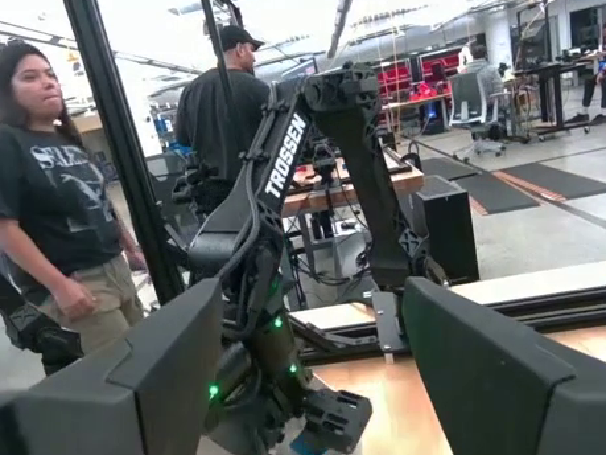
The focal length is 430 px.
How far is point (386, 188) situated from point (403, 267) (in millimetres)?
116

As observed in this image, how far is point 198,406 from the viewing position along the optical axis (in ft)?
0.255

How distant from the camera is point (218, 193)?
1.996 meters

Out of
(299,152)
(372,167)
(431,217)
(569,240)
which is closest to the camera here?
(299,152)

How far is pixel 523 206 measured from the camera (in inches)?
138.47

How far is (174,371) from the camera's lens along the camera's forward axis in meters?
0.064

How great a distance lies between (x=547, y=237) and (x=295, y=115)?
2987 millimetres

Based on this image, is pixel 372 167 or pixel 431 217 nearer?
pixel 372 167

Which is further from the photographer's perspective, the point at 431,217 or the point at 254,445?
the point at 431,217

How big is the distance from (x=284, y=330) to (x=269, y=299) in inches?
1.53

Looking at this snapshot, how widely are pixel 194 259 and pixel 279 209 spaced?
0.090 m

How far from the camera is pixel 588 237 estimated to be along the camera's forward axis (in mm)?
2785

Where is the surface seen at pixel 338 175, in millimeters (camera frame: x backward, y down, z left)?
(-1944, -239, -159)

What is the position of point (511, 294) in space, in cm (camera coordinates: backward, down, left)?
(-71.0, 10.9, -34.1)

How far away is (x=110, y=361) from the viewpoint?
2.40 inches

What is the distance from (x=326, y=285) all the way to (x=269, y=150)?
2173mm

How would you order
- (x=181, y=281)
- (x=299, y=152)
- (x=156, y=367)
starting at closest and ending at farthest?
(x=156, y=367)
(x=299, y=152)
(x=181, y=281)

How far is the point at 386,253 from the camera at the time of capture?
585 mm

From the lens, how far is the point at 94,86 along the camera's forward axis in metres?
0.559

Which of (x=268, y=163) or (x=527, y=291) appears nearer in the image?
(x=268, y=163)

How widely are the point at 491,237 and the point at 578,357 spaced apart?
3.299 metres

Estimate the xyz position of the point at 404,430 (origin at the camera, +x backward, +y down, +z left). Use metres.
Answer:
(-0.496, 0.235, -0.117)

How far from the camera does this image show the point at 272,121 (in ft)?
1.420
